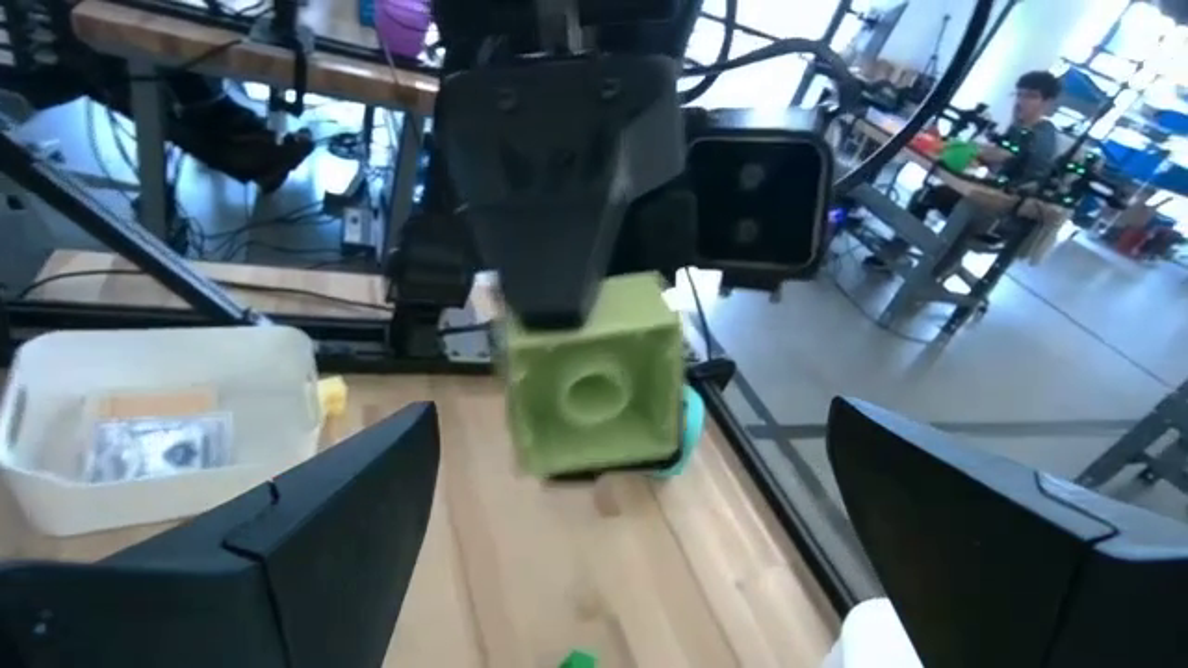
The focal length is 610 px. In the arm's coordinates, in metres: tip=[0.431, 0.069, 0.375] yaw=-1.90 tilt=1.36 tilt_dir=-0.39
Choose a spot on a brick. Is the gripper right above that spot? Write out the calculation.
Brick: at (594, 388)
Where the gripper would land: (639, 459)
Offset right in the image ≈ -0.011 m
Offset up in the image ≈ 0.007 m
Image right, in the arm's axes = (cos(yaw), sin(yaw)) = (cos(-1.90), sin(-1.90)) = (-0.323, -0.946)
Image up, in the arm's axes = (-sin(yaw), cos(yaw)) = (0.946, -0.323)
Move = offset right · image right + offset up · image up = -0.011 · (-0.323, -0.946) + 0.007 · (0.946, -0.323) = (0.010, 0.008) m
New position = tip + move = (0.431, 0.069) + (0.010, 0.008) = (0.441, 0.077) m
Distance to move = √(0.010² + 0.008²) = 0.013 m
Lined up (within 0.02 m)? 0.013 < 0.02, so yes
